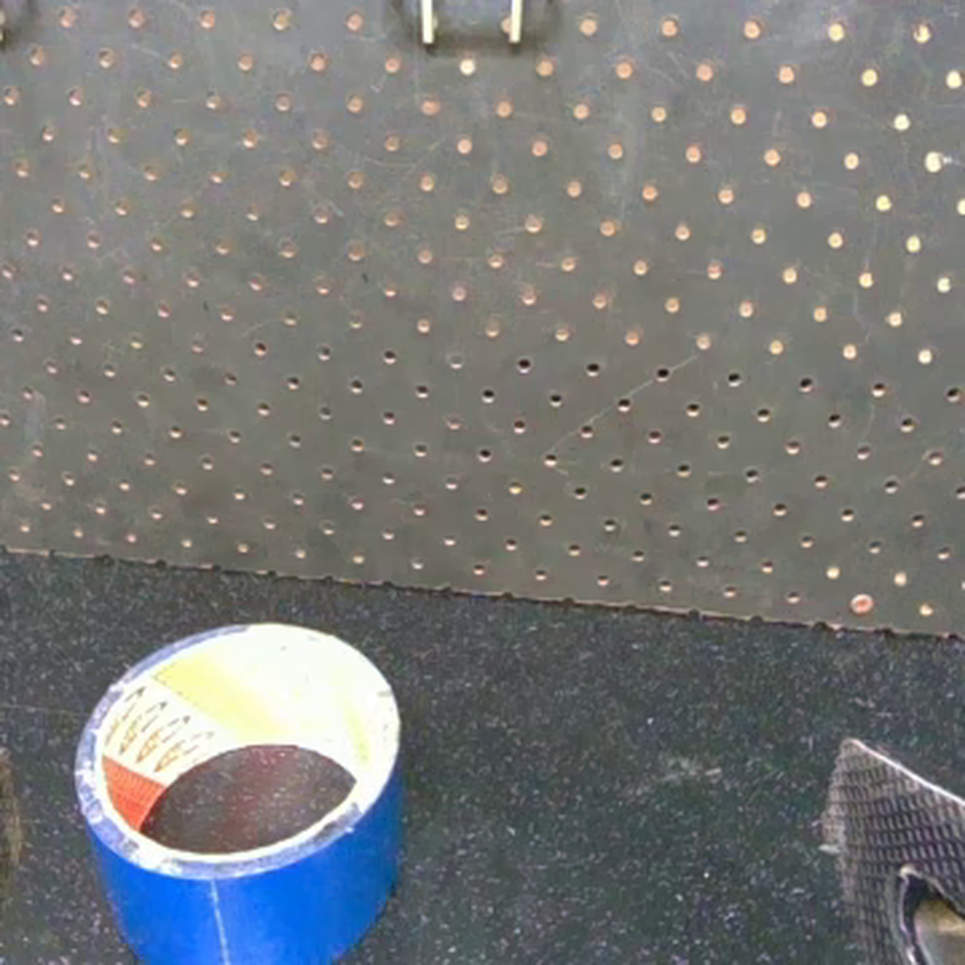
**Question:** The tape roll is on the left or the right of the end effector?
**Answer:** left

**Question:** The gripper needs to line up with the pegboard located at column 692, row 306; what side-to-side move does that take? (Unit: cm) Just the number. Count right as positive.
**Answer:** 9.2

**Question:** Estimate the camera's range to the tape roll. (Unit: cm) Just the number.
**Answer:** 28.7

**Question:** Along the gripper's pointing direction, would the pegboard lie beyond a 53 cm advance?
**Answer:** no

